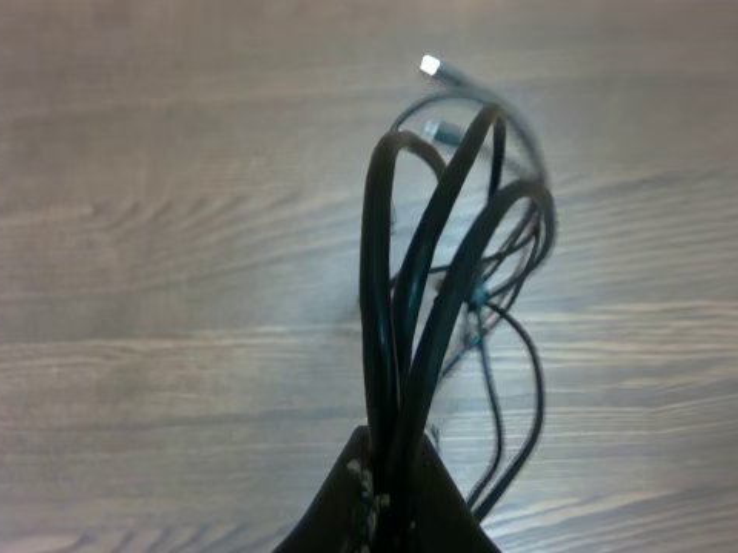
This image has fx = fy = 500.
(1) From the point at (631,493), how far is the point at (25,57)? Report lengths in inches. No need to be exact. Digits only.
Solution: 27
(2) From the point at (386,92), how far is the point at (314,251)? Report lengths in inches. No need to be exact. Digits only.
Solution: 6
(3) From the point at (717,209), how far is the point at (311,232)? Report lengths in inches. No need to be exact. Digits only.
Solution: 15
